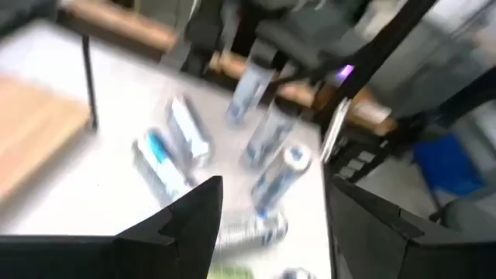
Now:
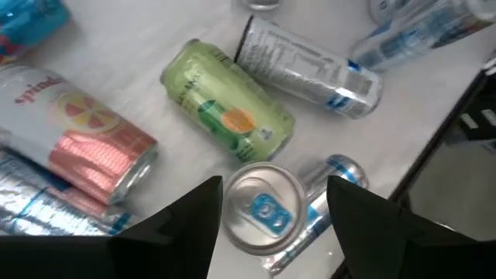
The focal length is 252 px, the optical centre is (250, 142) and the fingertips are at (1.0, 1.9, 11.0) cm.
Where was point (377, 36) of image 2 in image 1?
[263, 185]
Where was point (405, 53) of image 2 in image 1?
[281, 189]
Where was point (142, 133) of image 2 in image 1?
out of view
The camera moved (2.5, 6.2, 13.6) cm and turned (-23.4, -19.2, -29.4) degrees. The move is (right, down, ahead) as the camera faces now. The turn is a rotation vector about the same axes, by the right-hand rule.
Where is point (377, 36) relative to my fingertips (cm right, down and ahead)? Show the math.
In image 1: (263, 185)
Lens distortion: small
Corrected for the turn = (263, 185) rotated by (23.4, 19.2, 29.4) degrees = (352, 108)
Parallax in y = 108 - 36 = 72 px
Pixels from centre = 108 - 142 = -34 px
Depth = (focal length · move down - pixels from centre · move ahead) / parallax = (252 · 6.2 - (-34) · 13.6) / 72 = (1562.4 - (-462.4)) / 72 = 2024.8 / 72 = 28.1 cm
Right of the camera ≈ 14.3 cm
Down from the camera ≈ -11.9 cm
From the fingertips = (right, down, depth) - fingertips = (14.3, -11.9, 28.1) - (1.0, 1.9, 11.0) = (13.3, -13.8, 17.1) cm
Between the fingers? no
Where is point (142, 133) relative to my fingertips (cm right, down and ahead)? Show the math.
In image 1: out of view, so can't triangulate
Depth by eye ≈ 21.1 cm
Right of the camera = (x - centre x) · depth / focal length = (142 - 250) · 21.1 / 252 = -9.0 cm
Down from the camera = (y - centre y) · depth / focal length = (133 - 142) · 21.1 / 252 = -0.8 cm
From the fingertips = (right, down, depth) - fingertips = (-9.0, -0.8, 21.1) - (1.0, 1.9, 11.0) = (-10.0, -2.7, 10.1) cm
Between the fingers? no
